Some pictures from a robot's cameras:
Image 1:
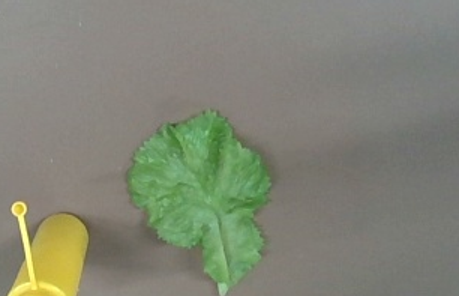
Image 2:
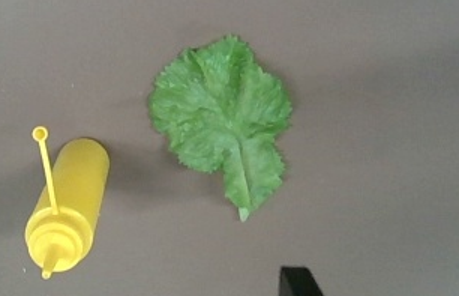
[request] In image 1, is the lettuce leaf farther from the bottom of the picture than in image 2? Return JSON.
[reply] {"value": "no"}
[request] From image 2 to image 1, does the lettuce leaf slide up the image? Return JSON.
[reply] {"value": "no"}
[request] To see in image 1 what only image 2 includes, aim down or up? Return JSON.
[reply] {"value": "down"}
